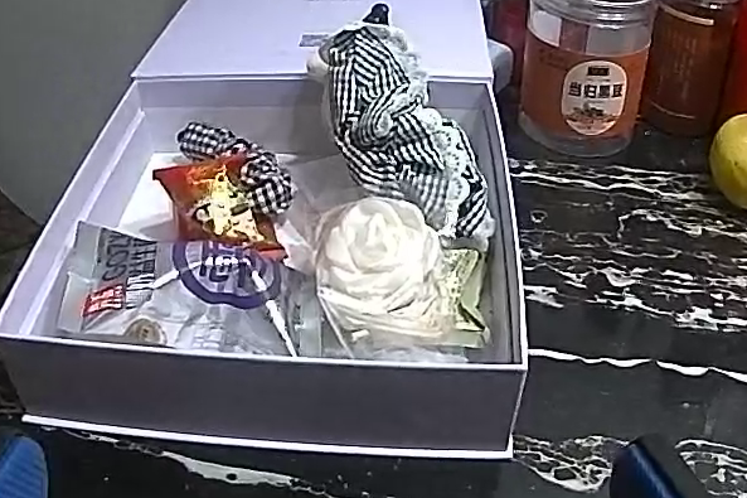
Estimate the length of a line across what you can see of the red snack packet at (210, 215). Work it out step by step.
True size ≈ 4.3 cm
Edge pixels: (174, 229), (250, 201)
Apparent size = √((250 - 174)² + (229 - 201)²) = 81 px
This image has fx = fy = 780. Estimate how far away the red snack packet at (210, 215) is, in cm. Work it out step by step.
Depth = focal length · true size / apparent size = 780 · 4.3 / 81 = 41.4 cm
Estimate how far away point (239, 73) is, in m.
0.467
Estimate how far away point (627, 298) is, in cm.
38.7
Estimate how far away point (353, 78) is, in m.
0.398
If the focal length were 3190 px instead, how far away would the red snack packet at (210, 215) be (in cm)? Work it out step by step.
Depth = focal length · true size / apparent size = 3190 · 4.3 / 81 = 169.3 cm
